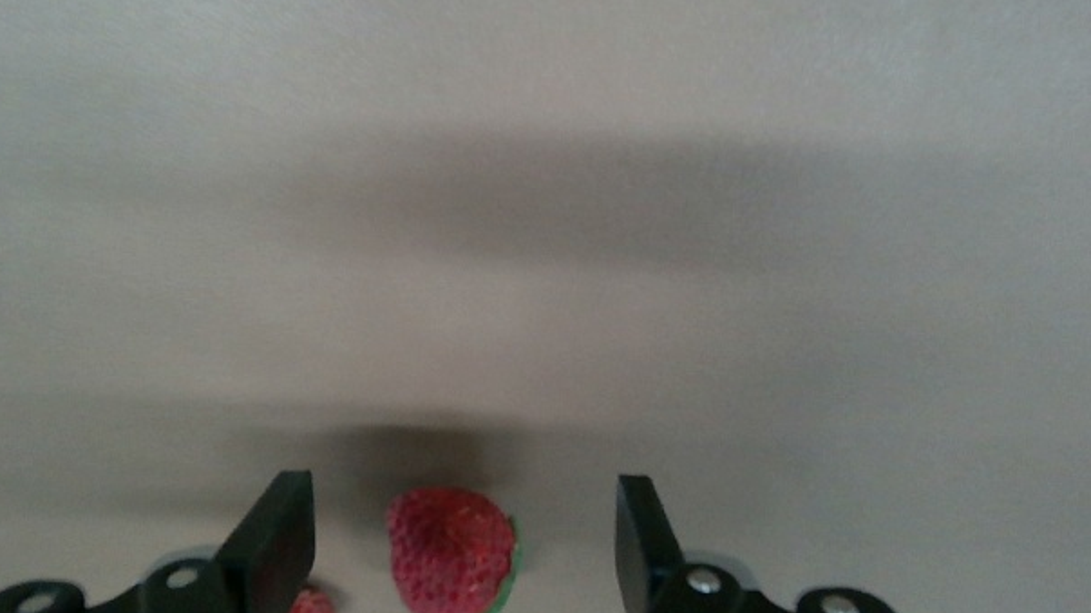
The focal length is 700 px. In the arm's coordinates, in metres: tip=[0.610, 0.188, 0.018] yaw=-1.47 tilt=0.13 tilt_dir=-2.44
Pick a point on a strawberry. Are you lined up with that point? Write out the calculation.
Strawberry: pixel (453, 550)
Spot straight below the gripper: (468, 453)
Offset right in the image ≈ -0.004 m
Offset up in the image ≈ -0.014 m
Image right, in the arm's axes = (cos(yaw), sin(yaw)) = (cos(-1.47), sin(-1.47)) = (0.101, -0.995)
Image up, in the arm's axes = (-sin(yaw), cos(yaw)) = (0.995, 0.101)
Move = offset right · image right + offset up · image up = -0.004 · (0.101, -0.995) + (-0.014) · (0.995, 0.101) = (-0.014, 0.003) m
New position = tip + move = (0.610, 0.188) + (-0.014, 0.003) = (0.596, 0.191) m
Length of the move = √((-0.014)² + 0.003²) = 0.014 m
Lined up (within 0.02 m)? 0.014 < 0.02, so yes
